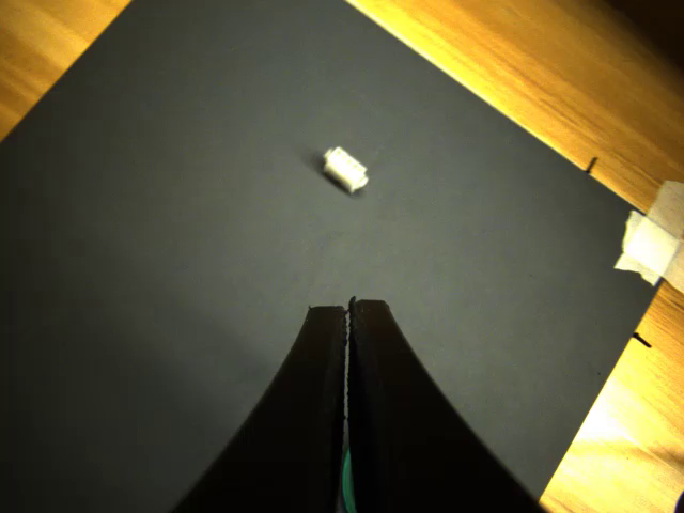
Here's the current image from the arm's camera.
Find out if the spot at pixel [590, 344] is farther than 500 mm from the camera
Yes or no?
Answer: No
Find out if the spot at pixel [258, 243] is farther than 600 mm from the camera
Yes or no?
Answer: No
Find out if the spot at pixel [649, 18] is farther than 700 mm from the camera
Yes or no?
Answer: No
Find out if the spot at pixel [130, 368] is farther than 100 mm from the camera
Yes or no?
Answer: Yes
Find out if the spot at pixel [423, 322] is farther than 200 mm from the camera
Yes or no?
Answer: Yes
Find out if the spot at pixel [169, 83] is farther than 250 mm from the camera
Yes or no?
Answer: Yes
